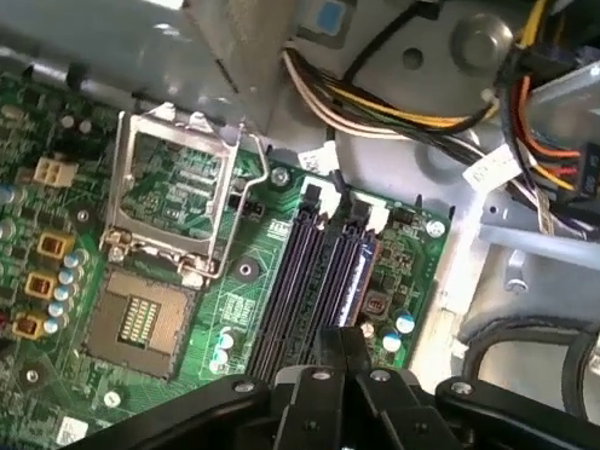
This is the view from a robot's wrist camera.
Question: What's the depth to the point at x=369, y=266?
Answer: 187 millimeters

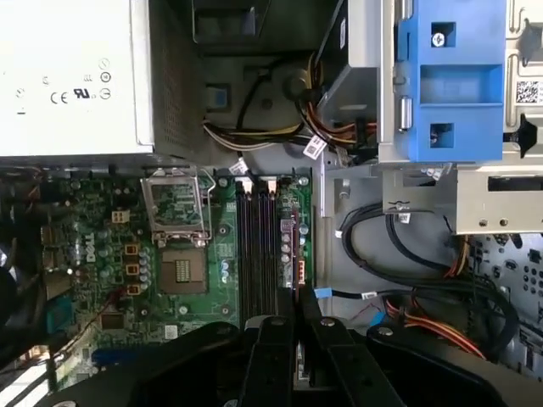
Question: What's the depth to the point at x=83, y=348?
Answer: 309 millimeters

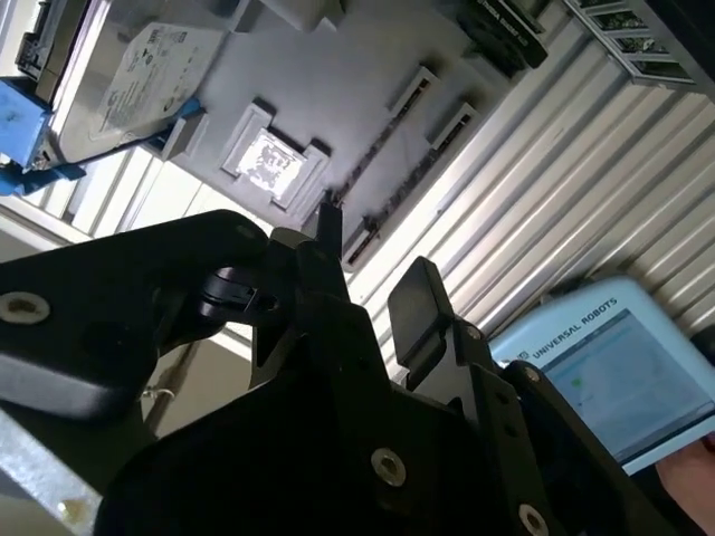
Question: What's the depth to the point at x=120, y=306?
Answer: 72 millimeters

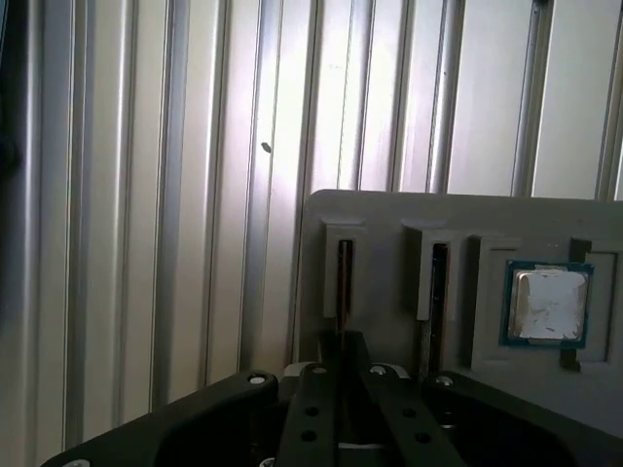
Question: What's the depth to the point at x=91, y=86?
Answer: 167 millimeters

